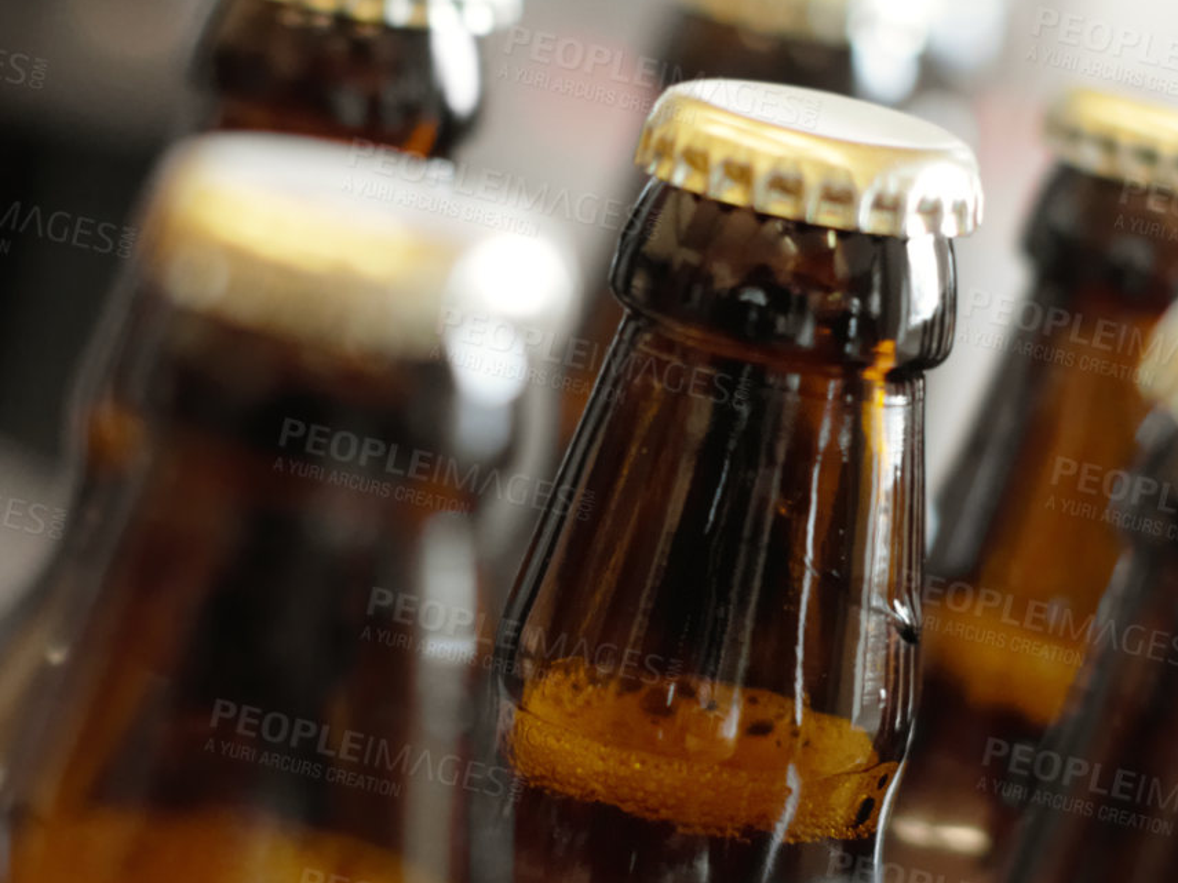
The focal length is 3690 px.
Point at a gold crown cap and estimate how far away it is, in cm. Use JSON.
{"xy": [345, 252], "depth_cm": 28.6}
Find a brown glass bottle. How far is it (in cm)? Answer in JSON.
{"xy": [726, 714], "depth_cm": 30.2}
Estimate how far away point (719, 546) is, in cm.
29.9
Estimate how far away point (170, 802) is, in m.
0.292
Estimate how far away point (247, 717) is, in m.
0.289
